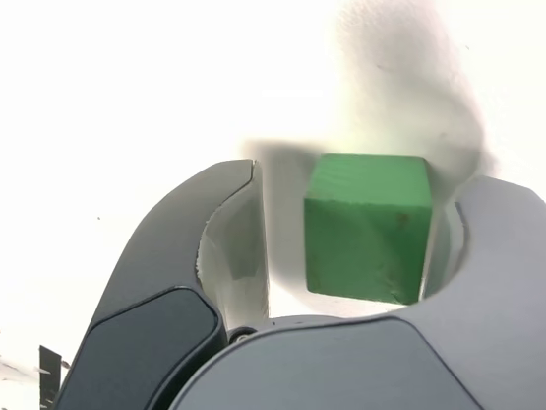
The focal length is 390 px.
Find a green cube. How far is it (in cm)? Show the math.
Pixel: (366, 200)
Endpoints: (305, 221), (428, 232)
Span in the image = sqrt((428 - 305)^2 + (232 - 221)^2) = 123 px
Physical span: about 3.6 cm
Distance = focal length * physical span / span in the image = 390 * 3.6 / 123 = 11.4 cm
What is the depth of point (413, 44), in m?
0.13
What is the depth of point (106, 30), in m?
0.16
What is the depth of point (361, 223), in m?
0.12
